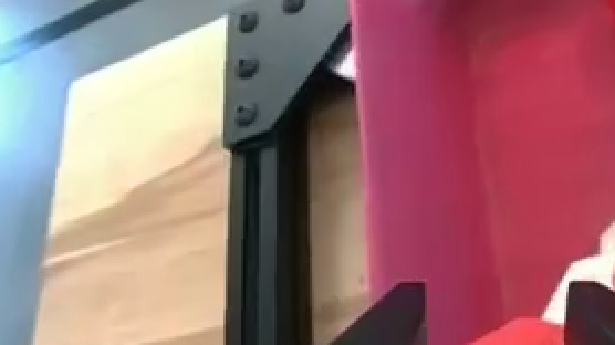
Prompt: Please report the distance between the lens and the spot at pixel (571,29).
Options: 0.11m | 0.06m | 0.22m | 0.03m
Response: 0.22m

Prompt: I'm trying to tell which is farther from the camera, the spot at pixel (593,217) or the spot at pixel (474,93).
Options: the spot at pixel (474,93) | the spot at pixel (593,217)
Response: the spot at pixel (474,93)

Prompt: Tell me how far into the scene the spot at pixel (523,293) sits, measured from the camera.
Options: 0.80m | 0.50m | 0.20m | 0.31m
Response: 0.20m

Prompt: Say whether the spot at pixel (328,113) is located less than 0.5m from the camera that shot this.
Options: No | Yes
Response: Yes

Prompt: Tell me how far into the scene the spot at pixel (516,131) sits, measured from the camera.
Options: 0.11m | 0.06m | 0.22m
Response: 0.22m

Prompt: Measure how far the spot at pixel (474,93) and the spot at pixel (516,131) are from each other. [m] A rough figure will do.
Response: 0.02m

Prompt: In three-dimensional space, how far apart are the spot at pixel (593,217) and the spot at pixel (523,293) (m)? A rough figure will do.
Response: 0.03m

